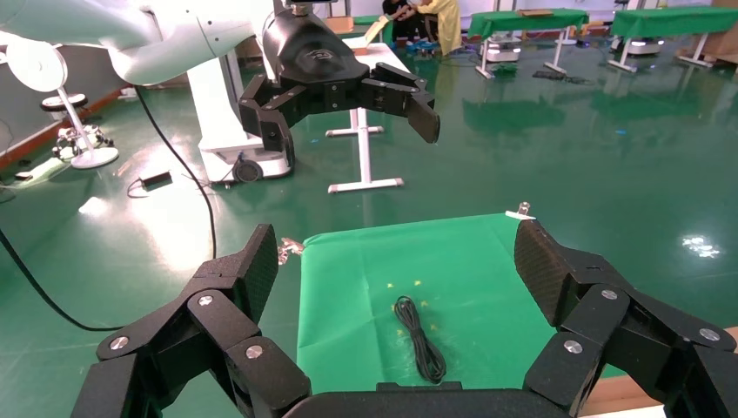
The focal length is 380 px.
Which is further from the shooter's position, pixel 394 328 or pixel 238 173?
pixel 238 173

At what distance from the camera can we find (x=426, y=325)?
72.9cm

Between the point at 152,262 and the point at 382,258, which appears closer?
the point at 382,258

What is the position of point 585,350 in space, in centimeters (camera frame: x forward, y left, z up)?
(7.9, -4.5, -2.9)

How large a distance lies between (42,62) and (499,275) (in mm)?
2381

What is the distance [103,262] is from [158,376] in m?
1.707

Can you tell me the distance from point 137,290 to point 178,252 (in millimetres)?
219

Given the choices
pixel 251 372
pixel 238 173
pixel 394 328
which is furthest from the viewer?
pixel 238 173

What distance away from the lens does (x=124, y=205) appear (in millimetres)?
1818

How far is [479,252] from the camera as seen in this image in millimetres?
903

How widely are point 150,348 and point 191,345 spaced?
0.010 m

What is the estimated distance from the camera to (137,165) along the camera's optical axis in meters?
2.195

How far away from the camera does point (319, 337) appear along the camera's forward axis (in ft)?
2.322

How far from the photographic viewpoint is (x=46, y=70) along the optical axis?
75.08 inches

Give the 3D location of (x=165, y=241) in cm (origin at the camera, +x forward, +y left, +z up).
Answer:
(157.5, 85.8, -11.9)

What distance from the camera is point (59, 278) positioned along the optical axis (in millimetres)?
1399

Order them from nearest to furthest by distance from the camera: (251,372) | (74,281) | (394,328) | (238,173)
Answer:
(251,372) → (394,328) → (74,281) → (238,173)

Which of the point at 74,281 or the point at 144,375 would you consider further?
the point at 74,281

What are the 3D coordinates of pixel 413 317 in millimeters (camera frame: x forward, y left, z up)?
(726, -81, -199)

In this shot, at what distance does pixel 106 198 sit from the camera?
73.76 inches

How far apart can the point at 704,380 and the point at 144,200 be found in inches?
84.23

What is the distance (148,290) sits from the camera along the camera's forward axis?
1339 mm

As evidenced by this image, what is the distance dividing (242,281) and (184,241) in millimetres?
1642
